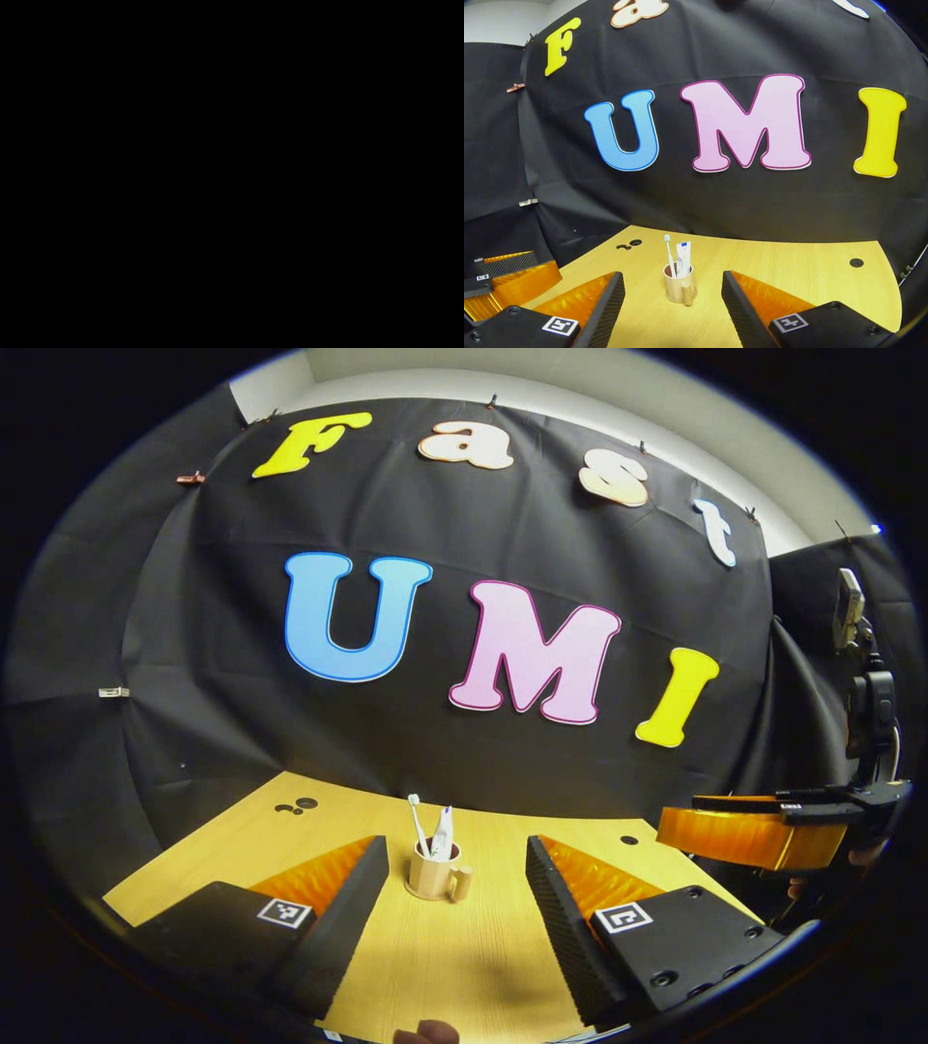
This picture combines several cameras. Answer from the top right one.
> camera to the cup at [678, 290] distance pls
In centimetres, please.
about 43.0 centimetres
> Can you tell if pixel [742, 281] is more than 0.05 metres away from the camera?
yes
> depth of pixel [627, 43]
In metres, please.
about 0.557 metres
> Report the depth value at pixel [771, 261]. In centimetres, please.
about 58.7 centimetres
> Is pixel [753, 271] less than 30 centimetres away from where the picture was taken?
no
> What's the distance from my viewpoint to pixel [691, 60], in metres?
about 0.528 metres
